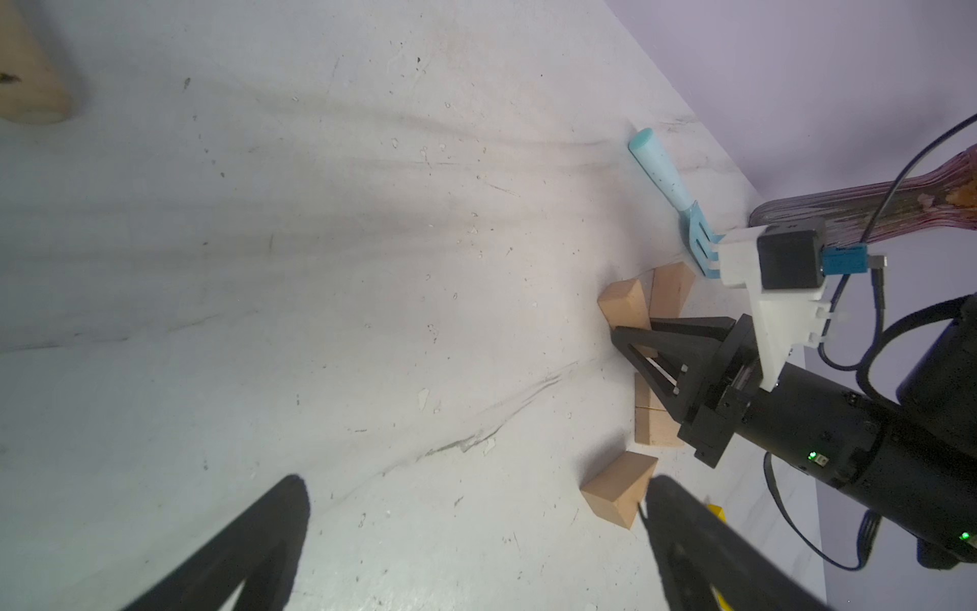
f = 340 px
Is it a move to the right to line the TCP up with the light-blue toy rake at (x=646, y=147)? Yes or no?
Yes.

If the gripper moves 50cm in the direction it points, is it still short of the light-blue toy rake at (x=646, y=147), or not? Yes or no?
No.

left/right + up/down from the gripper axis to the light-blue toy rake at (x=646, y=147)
Right 17.0cm / up 6.1cm.

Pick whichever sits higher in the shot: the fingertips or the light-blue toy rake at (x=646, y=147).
The light-blue toy rake at (x=646, y=147).

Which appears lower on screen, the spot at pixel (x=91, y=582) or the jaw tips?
The spot at pixel (x=91, y=582).

